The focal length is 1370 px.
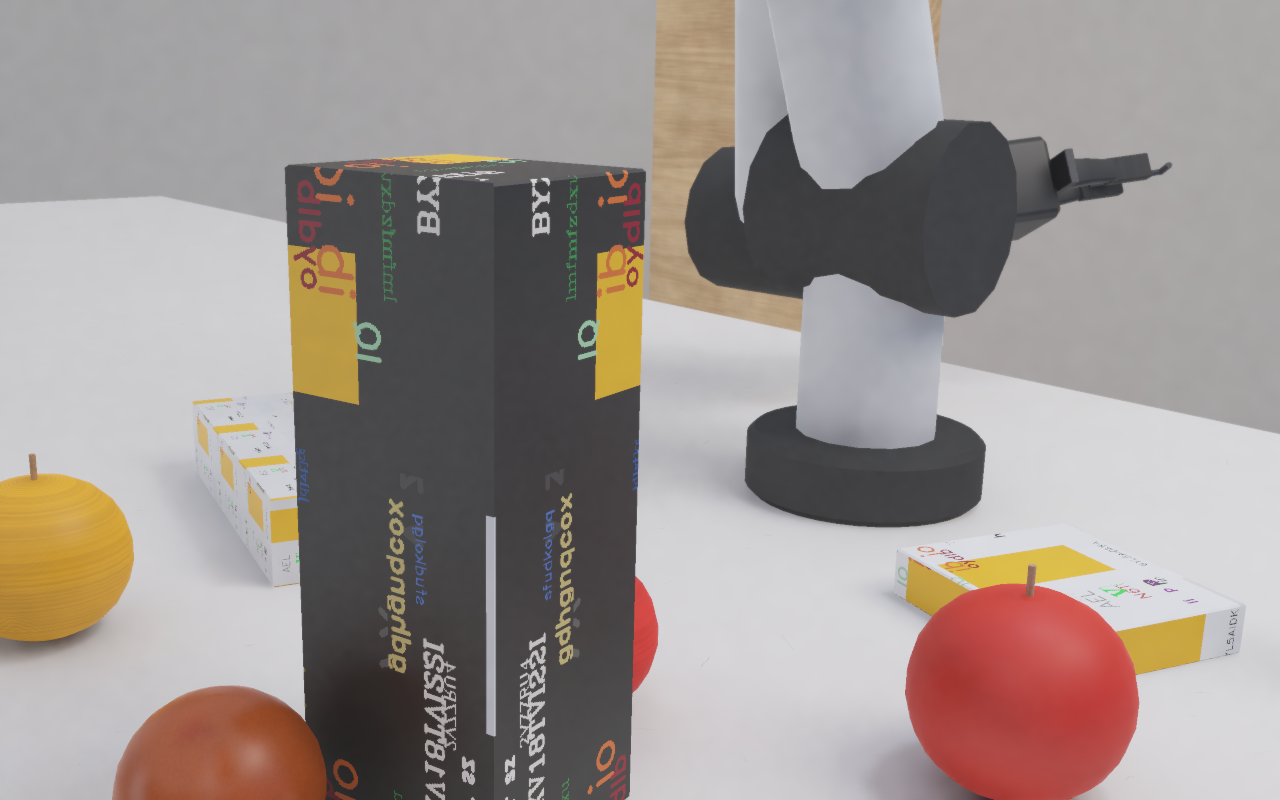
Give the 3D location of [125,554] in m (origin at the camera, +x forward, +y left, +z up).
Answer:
(0.537, 0.202, -0.061)

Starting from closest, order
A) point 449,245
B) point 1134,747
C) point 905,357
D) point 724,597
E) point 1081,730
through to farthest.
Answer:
1. point 449,245
2. point 1081,730
3. point 1134,747
4. point 724,597
5. point 905,357

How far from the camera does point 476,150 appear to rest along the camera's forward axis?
3.454 m

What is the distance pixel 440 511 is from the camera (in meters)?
0.362

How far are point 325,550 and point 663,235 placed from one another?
78.85 inches

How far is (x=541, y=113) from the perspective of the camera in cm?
336.2

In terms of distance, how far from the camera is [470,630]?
364 millimetres

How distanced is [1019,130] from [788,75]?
7.967 feet

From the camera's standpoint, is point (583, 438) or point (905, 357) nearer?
point (583, 438)

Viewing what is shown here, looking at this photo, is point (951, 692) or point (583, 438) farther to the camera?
point (951, 692)

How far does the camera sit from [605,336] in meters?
0.382

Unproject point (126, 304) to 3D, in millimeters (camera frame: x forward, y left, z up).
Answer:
(1237, 464, 86)

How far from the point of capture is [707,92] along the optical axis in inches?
87.96

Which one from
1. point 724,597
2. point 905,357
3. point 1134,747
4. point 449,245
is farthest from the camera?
point 905,357

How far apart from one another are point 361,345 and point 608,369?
0.069 m

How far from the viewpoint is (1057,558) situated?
59.5 cm

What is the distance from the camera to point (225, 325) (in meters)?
1.155

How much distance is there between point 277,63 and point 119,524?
3.319 meters

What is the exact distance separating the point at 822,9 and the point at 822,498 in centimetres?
23.9

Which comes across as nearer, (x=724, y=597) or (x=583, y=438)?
(x=583, y=438)

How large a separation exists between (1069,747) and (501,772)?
0.553 feet

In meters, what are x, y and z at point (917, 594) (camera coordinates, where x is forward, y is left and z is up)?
(0.591, -0.120, -0.084)

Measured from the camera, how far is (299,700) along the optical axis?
0.494 m
